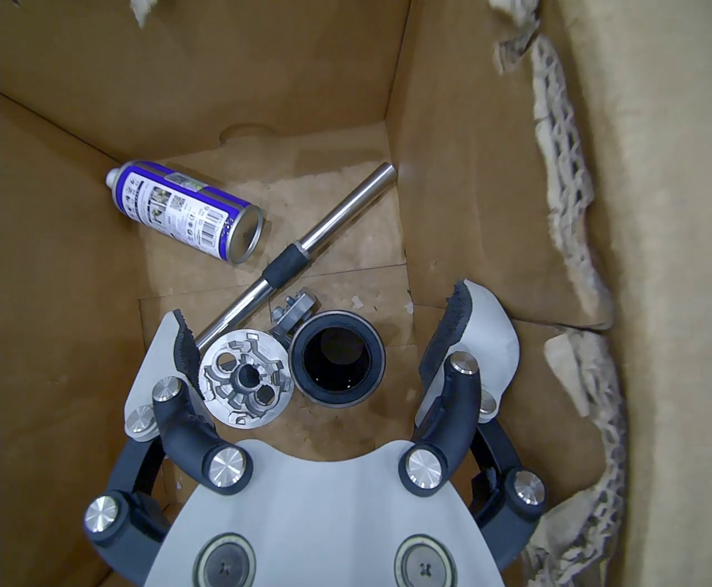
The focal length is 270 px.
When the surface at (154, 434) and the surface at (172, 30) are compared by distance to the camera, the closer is the surface at (154, 434).
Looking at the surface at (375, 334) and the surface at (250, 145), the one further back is the surface at (250, 145).
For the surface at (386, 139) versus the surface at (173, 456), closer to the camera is the surface at (173, 456).
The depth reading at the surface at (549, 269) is 65 mm.
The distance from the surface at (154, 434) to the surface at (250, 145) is 211 mm.
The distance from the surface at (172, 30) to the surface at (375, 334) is 172 mm.
